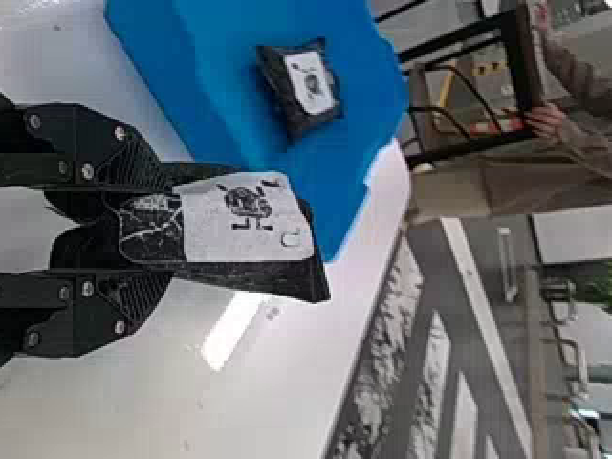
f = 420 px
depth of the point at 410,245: 2.87 m
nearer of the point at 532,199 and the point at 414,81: The point at 532,199
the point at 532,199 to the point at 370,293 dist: 1.06 m
